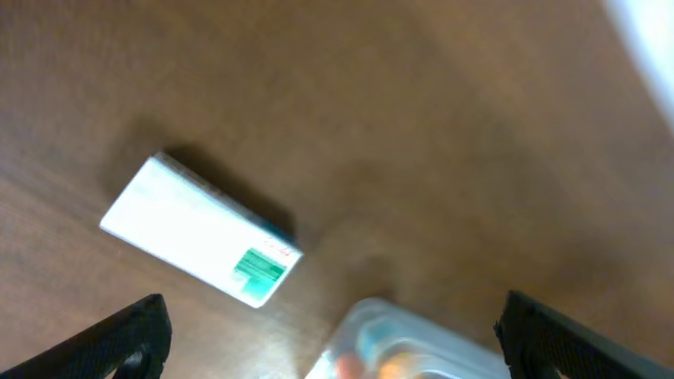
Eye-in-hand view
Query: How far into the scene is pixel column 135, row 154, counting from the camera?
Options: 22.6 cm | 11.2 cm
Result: 22.6 cm
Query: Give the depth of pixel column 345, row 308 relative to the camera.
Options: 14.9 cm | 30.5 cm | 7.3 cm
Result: 30.5 cm
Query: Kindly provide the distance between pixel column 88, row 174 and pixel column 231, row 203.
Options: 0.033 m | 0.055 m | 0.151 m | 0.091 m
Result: 0.091 m
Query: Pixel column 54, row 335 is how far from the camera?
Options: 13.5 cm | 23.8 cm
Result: 23.8 cm
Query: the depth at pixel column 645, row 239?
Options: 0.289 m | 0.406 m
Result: 0.406 m
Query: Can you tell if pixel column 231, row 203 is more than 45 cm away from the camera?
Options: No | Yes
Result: No
